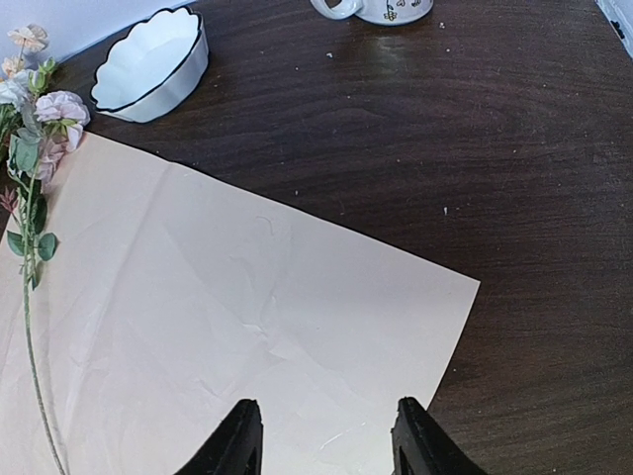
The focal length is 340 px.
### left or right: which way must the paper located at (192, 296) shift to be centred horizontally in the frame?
right

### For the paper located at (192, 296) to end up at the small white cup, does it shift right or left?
right

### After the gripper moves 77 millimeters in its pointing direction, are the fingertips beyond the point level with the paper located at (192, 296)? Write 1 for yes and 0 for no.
0

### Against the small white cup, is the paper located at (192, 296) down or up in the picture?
down

